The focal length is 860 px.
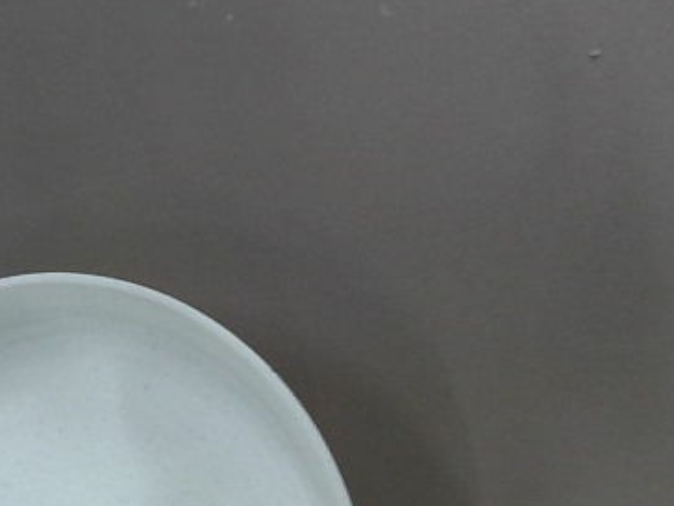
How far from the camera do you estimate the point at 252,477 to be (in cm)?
27.2

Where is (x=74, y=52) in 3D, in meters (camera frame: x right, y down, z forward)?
(-0.094, -0.072, 0.305)

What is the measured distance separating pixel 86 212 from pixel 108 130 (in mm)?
30

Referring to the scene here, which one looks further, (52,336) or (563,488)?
(52,336)

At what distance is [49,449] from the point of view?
0.939 ft

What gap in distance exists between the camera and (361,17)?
0.290 m

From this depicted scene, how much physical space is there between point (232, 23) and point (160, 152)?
0.051 m

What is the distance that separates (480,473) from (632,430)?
4.7 centimetres

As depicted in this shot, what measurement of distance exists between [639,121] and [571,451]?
0.340 feet

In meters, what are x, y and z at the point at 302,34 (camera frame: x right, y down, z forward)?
(-0.012, -0.074, 0.292)

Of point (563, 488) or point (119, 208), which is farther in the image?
point (119, 208)

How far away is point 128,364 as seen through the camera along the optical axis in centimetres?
28.3

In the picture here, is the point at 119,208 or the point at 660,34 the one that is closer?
the point at 660,34

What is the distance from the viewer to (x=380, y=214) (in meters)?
0.281

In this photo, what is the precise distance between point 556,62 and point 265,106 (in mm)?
95

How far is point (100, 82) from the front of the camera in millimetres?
302

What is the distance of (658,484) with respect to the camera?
0.258 meters

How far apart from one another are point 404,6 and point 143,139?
0.099m

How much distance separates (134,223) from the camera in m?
0.294

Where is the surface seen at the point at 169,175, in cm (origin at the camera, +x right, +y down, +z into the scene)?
(-5.8, -2.7, 29.4)

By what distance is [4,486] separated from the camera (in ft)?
0.943
